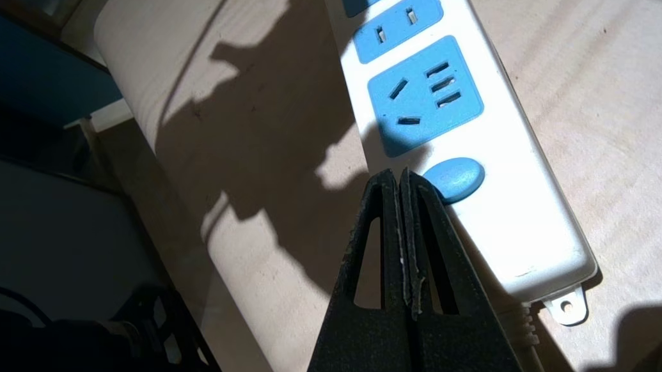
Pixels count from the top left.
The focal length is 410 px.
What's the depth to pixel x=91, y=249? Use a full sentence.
The camera is separated from pixel x=91, y=249 by 109.7 centimetres.
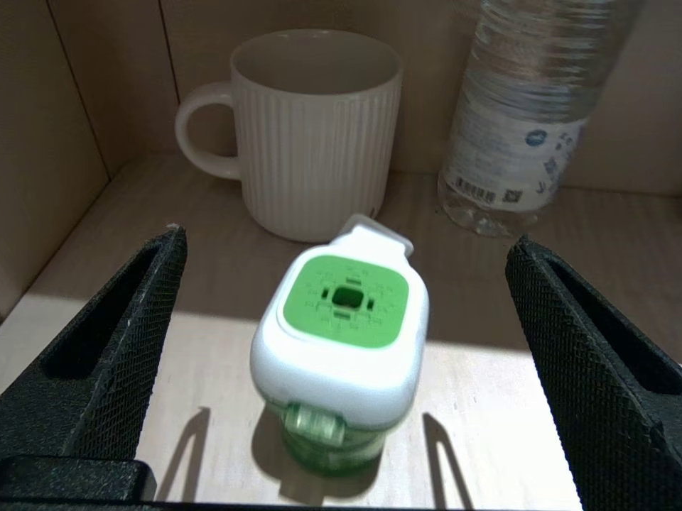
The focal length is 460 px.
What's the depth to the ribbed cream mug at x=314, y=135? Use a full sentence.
The camera is separated from the ribbed cream mug at x=314, y=135 by 23.4 centimetres.
